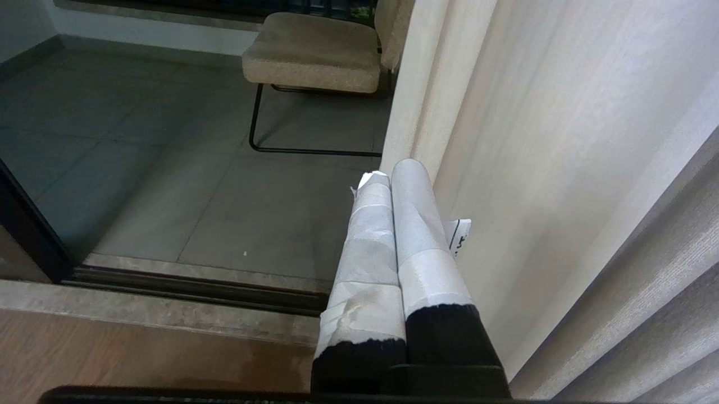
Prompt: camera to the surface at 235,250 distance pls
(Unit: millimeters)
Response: Looks like 1222 millimeters.

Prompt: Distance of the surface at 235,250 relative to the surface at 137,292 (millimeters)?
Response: My estimate is 305 millimeters.

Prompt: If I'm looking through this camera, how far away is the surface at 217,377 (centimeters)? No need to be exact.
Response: Close to 90 centimeters.

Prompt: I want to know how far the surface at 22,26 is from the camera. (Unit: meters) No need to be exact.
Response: Approximately 1.91 meters.

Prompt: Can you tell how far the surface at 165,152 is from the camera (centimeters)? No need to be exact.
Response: Somewhere near 154 centimeters.

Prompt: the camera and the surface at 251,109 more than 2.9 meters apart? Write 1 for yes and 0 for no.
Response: 0

